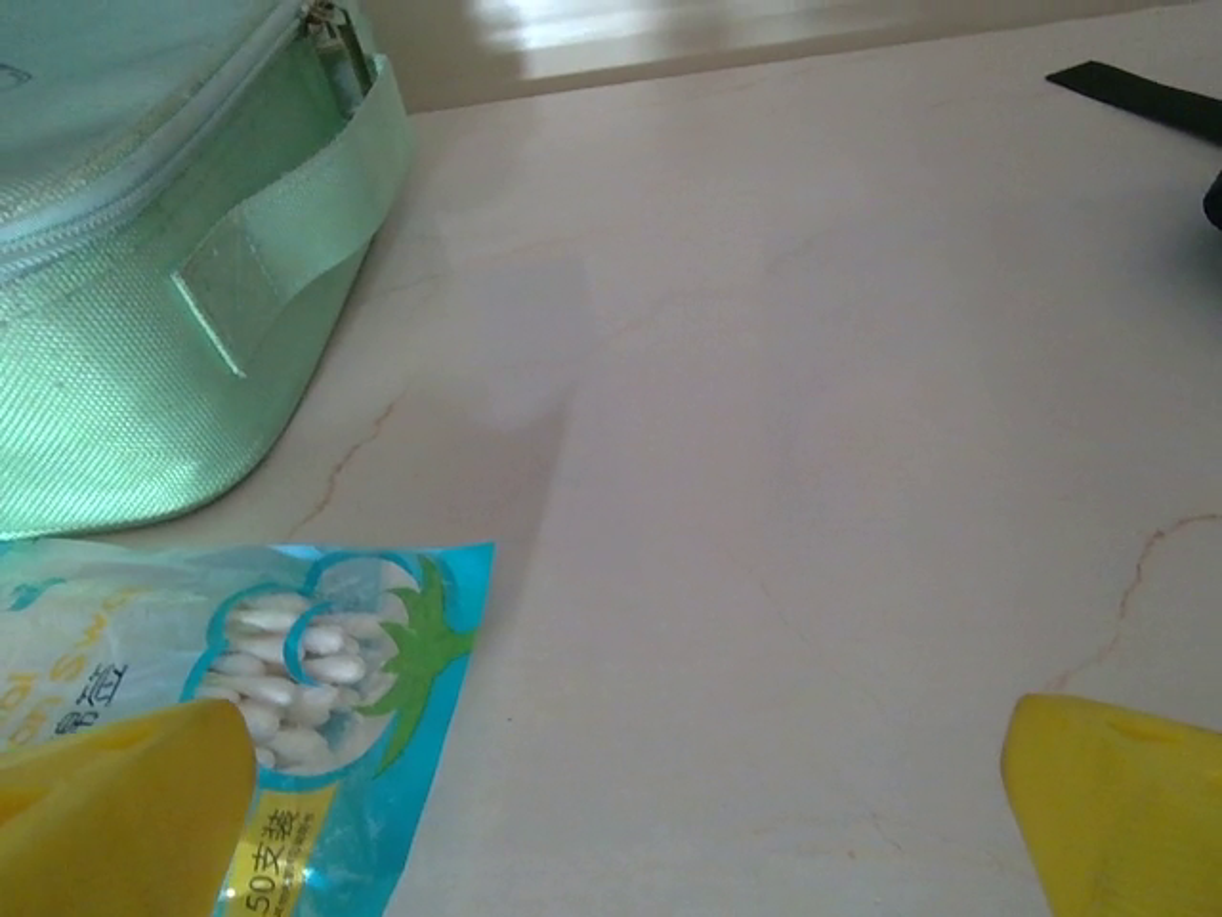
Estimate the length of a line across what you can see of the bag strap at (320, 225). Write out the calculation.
Physical span ≈ 3.4 cm
Endpoints: (275, 183), (352, 255)
Span in pixels = √((352 − 275)² + (255 − 183)²) = 105 px
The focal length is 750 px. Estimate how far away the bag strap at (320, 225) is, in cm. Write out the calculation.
Depth = focal length × physical span ÷ span in pixels = 750 × 3.4 ÷ 105 = 24.3 cm
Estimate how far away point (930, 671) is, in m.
0.159
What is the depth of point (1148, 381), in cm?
20.3
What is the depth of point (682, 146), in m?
0.329
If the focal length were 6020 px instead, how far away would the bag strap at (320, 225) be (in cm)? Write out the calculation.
Depth = focal length × physical span ÷ span in pixels = 6020 × 3.4 ÷ 105 = 194.9 cm
